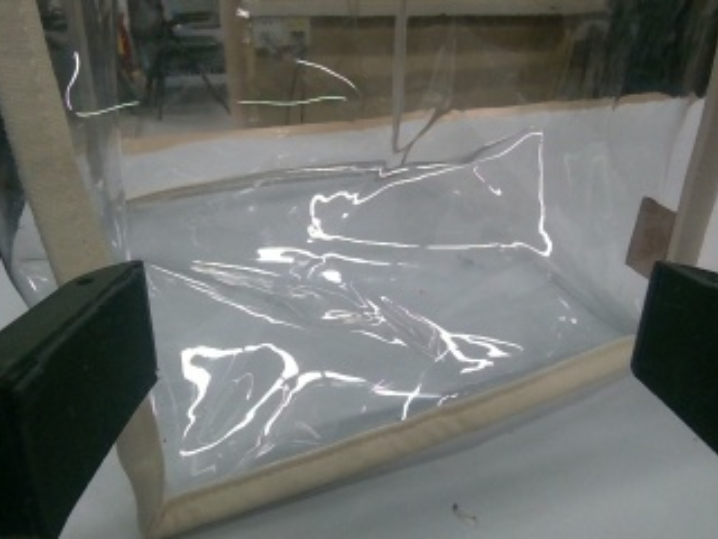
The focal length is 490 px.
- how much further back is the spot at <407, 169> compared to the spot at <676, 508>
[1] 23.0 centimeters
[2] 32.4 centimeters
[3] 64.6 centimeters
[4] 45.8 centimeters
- [1]
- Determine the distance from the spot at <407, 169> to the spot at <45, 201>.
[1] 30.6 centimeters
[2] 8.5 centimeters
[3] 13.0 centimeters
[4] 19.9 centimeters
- [1]
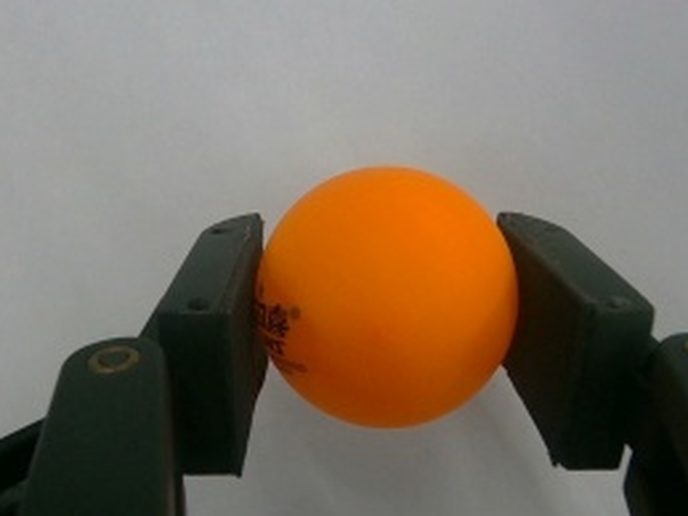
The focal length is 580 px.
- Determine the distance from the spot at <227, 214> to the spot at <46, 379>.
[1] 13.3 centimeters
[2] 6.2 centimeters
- [2]
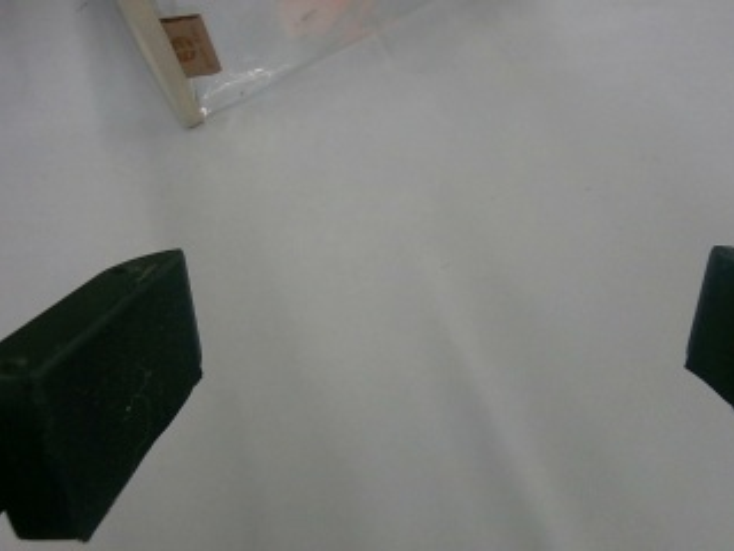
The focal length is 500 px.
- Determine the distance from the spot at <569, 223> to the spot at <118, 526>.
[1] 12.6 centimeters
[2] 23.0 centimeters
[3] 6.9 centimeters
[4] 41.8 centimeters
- [2]
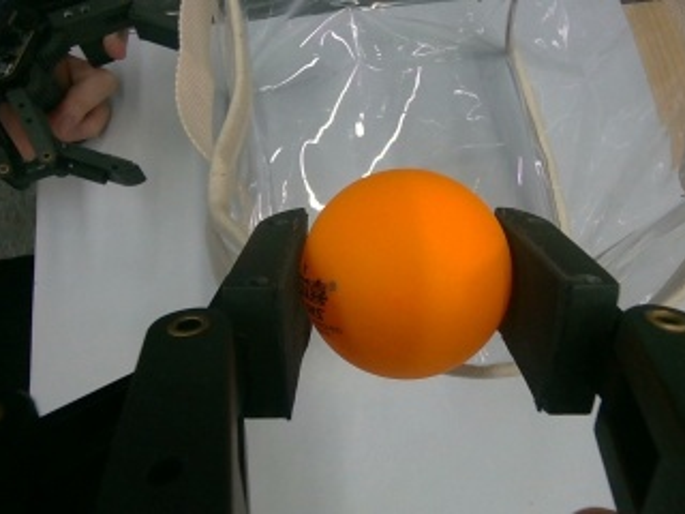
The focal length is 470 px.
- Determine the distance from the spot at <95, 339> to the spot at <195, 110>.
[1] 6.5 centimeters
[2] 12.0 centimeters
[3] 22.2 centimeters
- [3]
